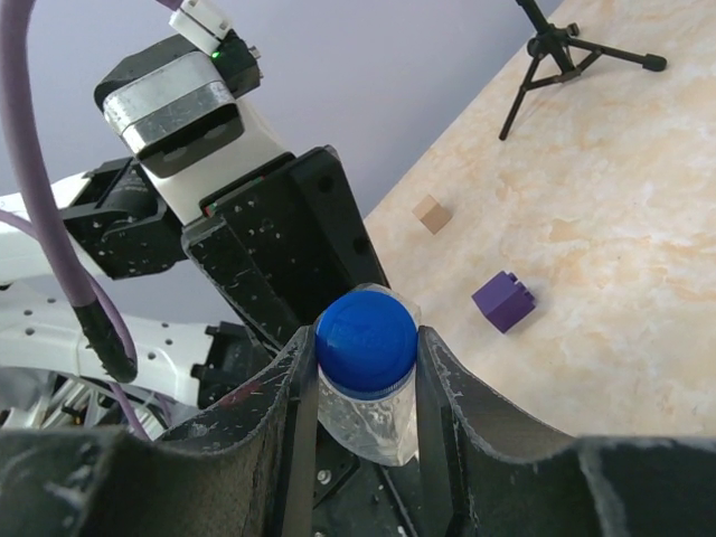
1. Estimate the camera's range to the blue cap @ (365, 339).
13.3 cm
2. In three-dimensional space, how far apart are the blue cap @ (365, 339) and the spot at pixel (317, 219)?
9.6 cm
3. camera to the spot at pixel (491, 270) distance pls
48.8 cm
4. Find the distance between the spot at pixel (581, 124) and the camera.
51.8 cm
5. distance from camera to the spot at pixel (317, 219)?
21.7 cm
